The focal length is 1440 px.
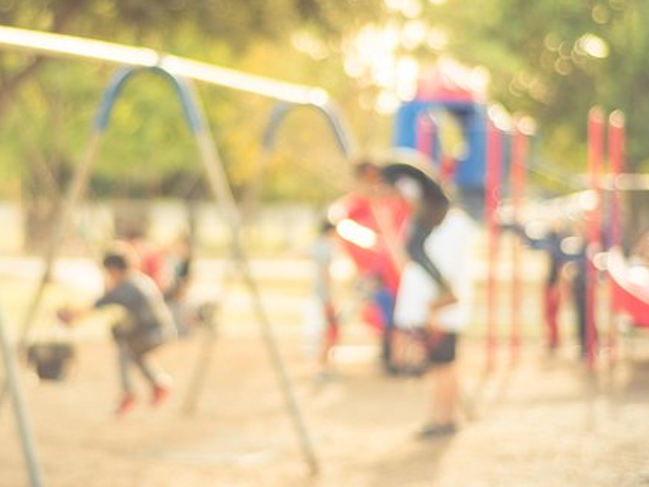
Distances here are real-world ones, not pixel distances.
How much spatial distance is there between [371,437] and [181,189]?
53.2 m

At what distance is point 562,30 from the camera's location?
36629mm

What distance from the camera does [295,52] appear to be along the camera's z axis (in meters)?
39.9

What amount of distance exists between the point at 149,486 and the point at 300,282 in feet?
98.1

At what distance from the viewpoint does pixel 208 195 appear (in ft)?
215

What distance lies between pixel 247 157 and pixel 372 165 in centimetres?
3584

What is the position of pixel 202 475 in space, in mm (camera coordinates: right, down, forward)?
(-885, 1677, 10513)

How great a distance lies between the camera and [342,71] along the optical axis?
42.1 meters

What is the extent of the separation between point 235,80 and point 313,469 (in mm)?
3057

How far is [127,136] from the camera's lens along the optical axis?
5000cm

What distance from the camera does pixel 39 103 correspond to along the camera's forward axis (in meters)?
46.2

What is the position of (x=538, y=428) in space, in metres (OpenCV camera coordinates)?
(1.87, 1.62, 12.90)

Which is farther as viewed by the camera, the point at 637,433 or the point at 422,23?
the point at 422,23

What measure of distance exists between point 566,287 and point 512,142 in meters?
3.38

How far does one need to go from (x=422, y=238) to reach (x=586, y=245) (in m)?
7.30

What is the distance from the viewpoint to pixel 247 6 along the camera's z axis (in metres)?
20.5

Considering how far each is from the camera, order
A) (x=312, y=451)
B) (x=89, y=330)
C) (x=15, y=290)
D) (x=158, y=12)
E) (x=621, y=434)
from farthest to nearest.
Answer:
(x=15, y=290), (x=89, y=330), (x=158, y=12), (x=621, y=434), (x=312, y=451)

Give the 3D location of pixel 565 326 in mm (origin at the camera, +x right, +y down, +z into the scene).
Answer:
(4641, 1590, 28332)

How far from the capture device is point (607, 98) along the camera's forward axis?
119 feet

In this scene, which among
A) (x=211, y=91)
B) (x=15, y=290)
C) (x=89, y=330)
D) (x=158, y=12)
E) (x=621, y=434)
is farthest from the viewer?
(x=211, y=91)

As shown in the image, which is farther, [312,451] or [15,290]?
[15,290]

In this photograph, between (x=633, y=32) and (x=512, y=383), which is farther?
(x=633, y=32)

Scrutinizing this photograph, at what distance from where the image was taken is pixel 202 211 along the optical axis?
240 feet
